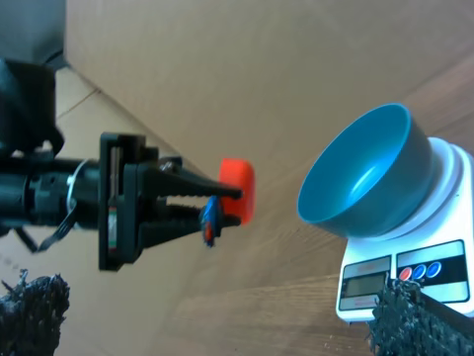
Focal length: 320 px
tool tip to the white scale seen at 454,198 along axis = 203 millimeters
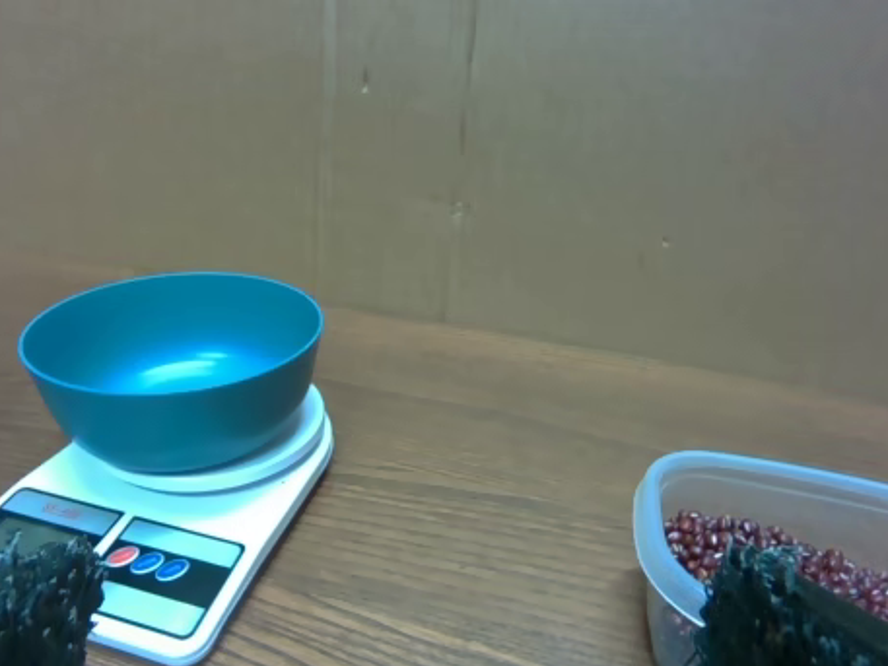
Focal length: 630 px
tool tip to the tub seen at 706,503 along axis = 192 millimeters
